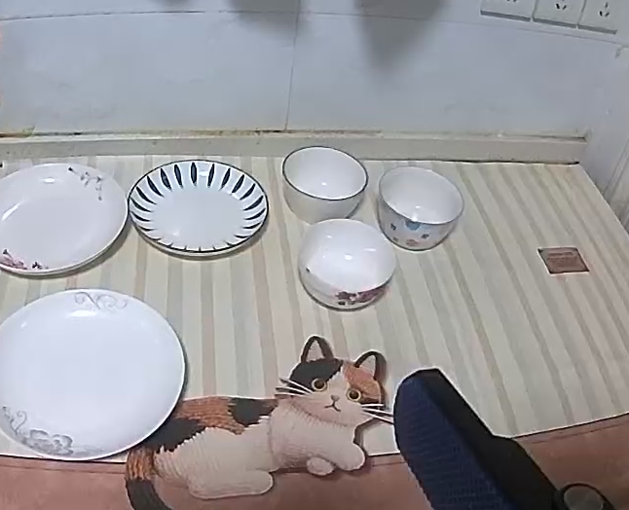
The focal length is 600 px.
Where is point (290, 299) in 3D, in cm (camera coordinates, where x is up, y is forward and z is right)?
(-5.2, 70.0, -2.7)

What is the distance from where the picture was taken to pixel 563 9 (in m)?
0.788

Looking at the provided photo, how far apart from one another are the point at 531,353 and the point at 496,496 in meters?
0.659

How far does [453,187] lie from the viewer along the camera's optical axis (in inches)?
31.44

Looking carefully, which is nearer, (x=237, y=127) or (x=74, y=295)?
(x=74, y=295)

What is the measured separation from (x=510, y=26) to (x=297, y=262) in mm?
463

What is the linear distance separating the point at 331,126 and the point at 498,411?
18.53 inches

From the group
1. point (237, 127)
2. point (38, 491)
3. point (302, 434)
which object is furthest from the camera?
point (237, 127)

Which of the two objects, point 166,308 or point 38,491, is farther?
point 166,308

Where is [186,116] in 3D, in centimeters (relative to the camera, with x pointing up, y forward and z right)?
(19.6, 81.2, -17.8)

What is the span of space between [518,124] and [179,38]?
56.3cm

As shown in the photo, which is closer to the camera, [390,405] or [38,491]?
[38,491]

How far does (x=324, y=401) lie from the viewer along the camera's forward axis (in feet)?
2.007

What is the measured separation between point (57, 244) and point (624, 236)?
0.858m

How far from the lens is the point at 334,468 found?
0.558 meters

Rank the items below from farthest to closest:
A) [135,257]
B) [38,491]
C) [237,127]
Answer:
1. [237,127]
2. [135,257]
3. [38,491]

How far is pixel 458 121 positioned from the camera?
91.1 centimetres

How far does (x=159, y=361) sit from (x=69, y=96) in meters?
0.404

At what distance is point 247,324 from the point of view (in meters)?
0.665

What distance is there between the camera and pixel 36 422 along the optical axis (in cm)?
52.3

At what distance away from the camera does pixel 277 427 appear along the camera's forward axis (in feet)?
1.904

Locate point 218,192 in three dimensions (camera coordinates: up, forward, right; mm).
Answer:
(86, 807, -131)

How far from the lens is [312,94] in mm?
825
